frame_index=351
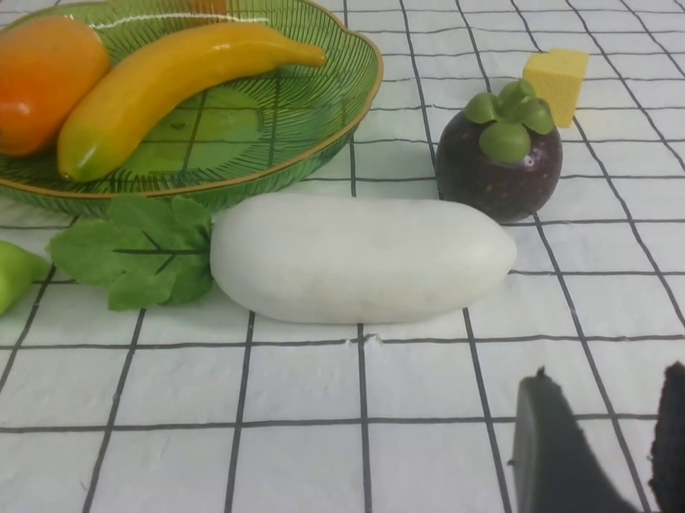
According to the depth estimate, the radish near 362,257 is 26.1 cm from the camera.
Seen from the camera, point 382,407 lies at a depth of 25.3 cm.
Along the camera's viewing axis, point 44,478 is 23.2 cm out.
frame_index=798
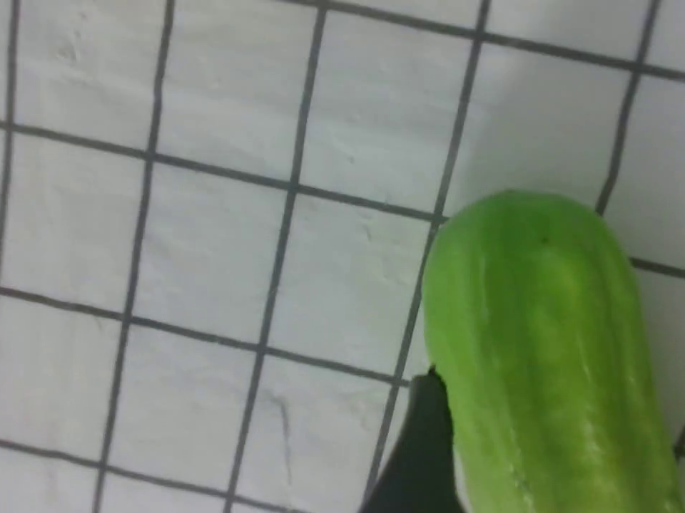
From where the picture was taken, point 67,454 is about 19.6 cm away.
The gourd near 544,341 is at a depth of 14.1 cm.
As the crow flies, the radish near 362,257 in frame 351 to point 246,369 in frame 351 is 6.7 cm.
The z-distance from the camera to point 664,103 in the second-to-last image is 43.4 cm.
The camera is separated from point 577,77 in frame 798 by 17.0 cm.
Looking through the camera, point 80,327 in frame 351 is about 28.6 cm away.
